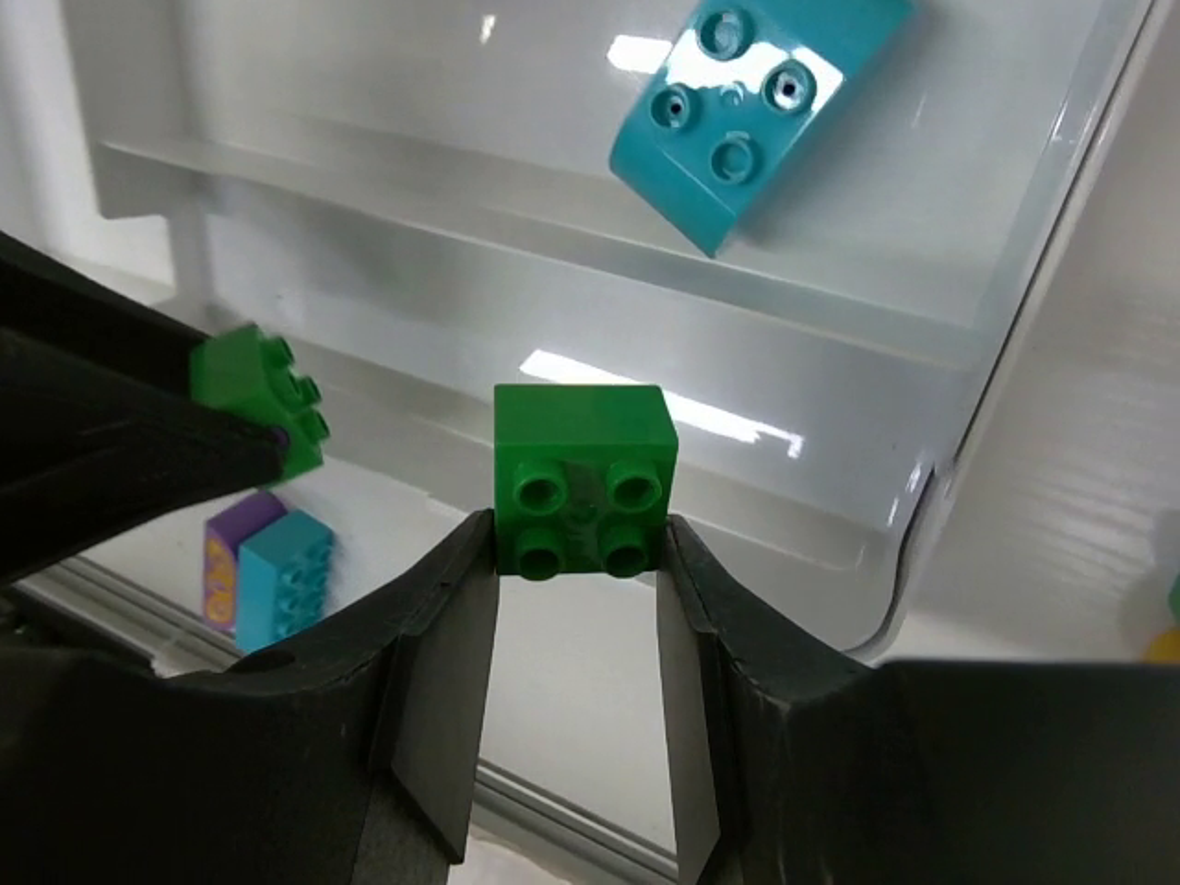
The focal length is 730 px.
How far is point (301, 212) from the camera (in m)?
0.243
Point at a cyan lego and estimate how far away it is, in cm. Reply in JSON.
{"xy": [284, 563], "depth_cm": 29.0}
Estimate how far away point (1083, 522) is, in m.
0.185
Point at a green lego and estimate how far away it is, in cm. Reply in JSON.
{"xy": [583, 452], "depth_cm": 12.2}
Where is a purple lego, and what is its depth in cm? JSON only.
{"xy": [255, 511], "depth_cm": 30.8}
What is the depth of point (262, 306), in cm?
26.8
